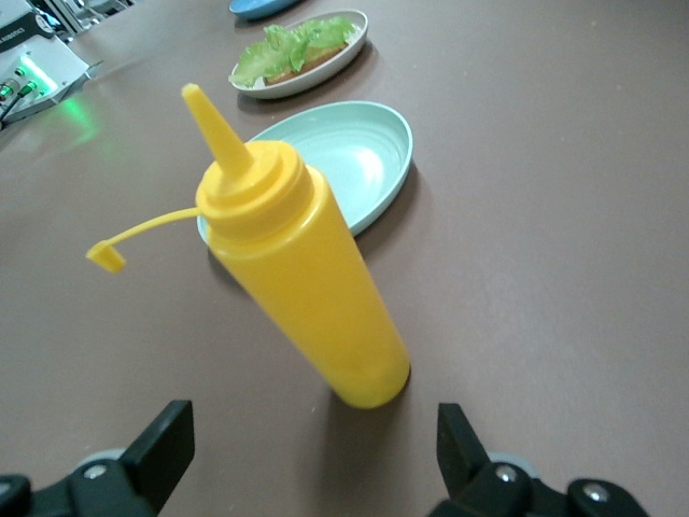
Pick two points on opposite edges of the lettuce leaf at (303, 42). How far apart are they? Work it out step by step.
True size ≈ 15.8 cm
Edges: (238, 63), (353, 26)
Apparent size = √((353 − 238)² + (63 − 26)²) = 121 px
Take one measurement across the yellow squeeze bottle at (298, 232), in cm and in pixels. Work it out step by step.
True size ≈ 4.3 cm
Edges: (241, 284), (335, 201)
Apparent size = √((335 − 241)² + (284 − 201)²) = 125 px
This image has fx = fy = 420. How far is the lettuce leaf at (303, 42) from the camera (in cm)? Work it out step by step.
Depth = focal length × true size ÷ apparent size = 420 × 15.8 ÷ 121 = 54.8 cm
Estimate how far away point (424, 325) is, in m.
0.25
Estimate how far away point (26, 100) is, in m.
0.95
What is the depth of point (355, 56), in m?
0.54
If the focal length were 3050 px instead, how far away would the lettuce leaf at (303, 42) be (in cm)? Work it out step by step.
Depth = focal length × true size ÷ apparent size = 3050 × 15.8 ÷ 121 = 398.3 cm
